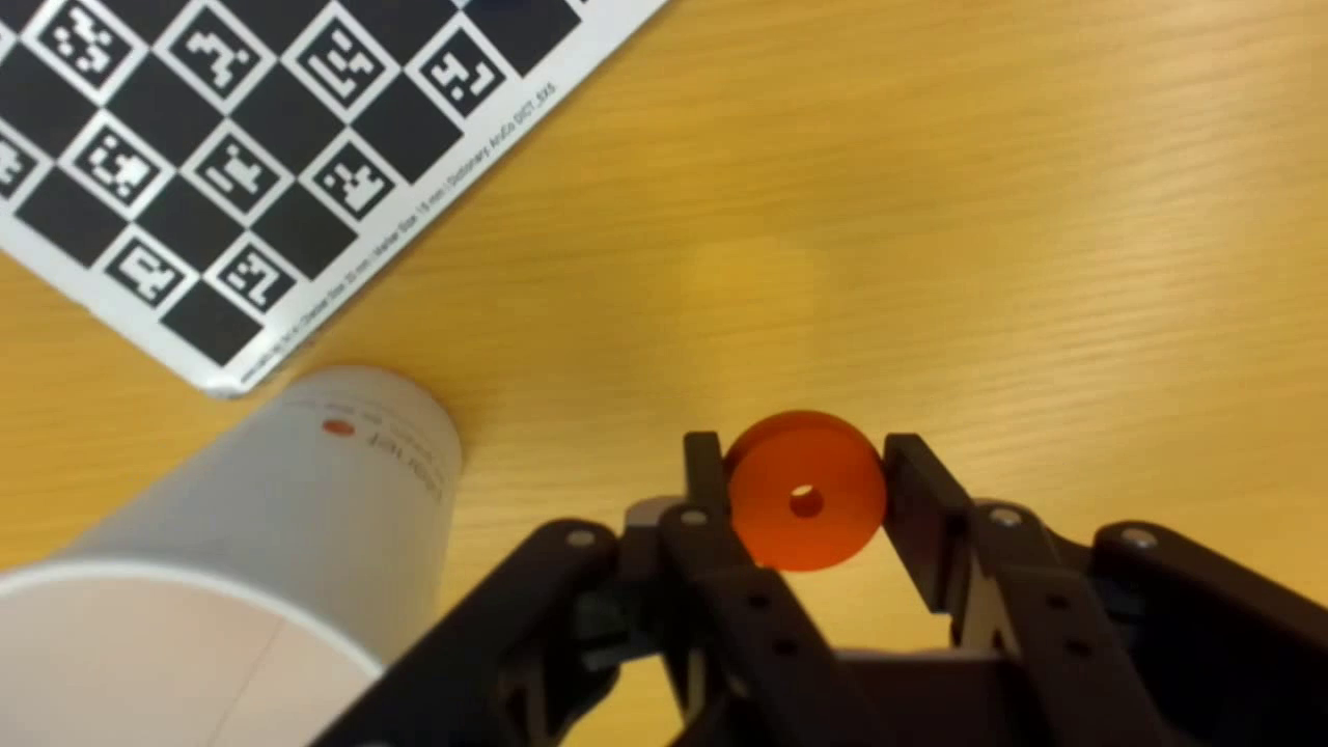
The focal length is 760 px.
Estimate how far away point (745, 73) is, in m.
0.194
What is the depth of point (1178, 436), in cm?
24.8
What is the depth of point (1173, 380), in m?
0.238
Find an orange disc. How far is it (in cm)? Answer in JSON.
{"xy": [799, 464], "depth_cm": 16.0}
